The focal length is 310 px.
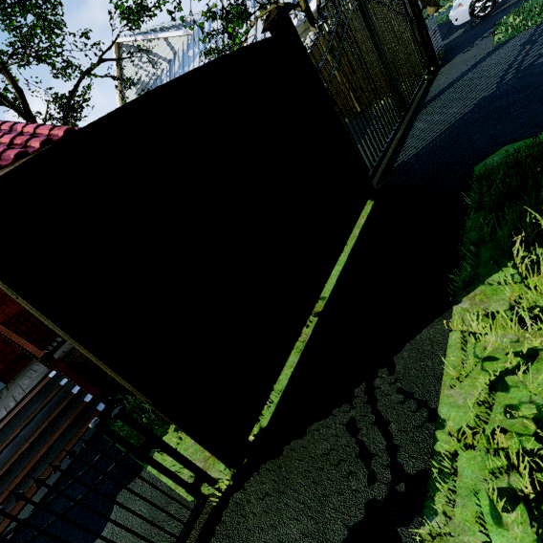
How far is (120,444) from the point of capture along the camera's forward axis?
6.08 ft

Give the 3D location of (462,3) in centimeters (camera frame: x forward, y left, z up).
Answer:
(1022, -609, 857)

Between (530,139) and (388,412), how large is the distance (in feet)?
11.8

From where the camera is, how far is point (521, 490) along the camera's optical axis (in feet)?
4.74

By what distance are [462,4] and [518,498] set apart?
1393 cm

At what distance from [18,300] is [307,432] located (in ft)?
6.69

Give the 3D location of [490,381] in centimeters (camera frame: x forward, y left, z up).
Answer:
(187, -131, -66)

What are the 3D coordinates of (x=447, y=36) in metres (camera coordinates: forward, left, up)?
(11.49, -6.35, 8.47)

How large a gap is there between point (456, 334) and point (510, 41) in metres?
7.91

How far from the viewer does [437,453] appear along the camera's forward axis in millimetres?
1727

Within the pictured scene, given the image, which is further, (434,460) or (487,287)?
(487,287)

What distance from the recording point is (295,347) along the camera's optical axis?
121 inches

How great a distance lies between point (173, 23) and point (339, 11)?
19110 mm

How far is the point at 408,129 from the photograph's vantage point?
20.3 ft

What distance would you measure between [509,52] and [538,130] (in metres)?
4.15

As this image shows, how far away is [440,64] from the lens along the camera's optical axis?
350 inches

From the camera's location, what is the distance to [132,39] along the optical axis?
56.4 ft

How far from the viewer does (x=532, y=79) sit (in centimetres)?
475

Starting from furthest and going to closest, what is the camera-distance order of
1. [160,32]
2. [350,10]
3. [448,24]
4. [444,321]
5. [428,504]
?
[160,32]
[448,24]
[350,10]
[444,321]
[428,504]

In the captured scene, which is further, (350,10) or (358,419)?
(350,10)

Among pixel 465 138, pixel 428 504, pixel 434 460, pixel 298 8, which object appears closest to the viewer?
pixel 428 504

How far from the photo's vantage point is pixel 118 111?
204 cm
